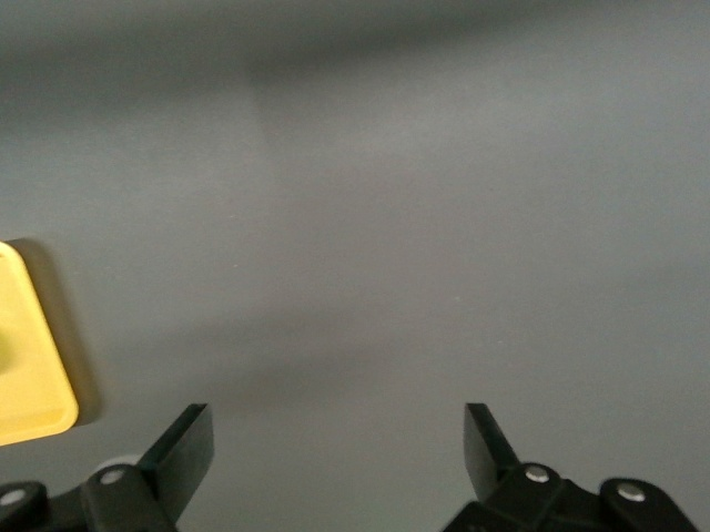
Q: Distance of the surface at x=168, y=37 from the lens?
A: The depth is 19.7 inches.
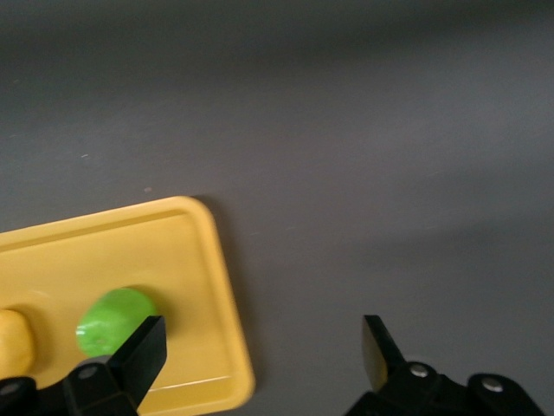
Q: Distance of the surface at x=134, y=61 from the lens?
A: The depth is 14.3 inches.
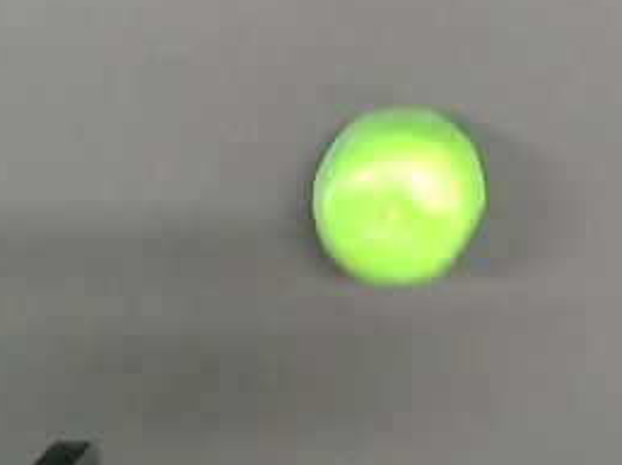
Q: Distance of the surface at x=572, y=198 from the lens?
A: The depth is 17.1 inches.
